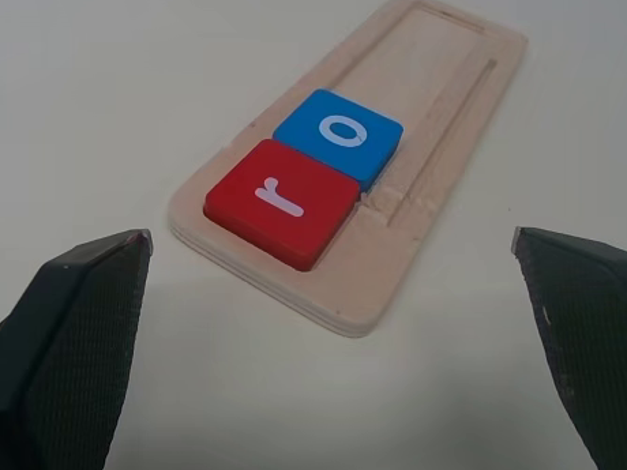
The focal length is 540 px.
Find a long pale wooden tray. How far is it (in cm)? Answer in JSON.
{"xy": [428, 64], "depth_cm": 19.5}
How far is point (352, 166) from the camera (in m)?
0.146
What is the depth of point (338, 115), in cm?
16.1
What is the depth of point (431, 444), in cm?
10.2
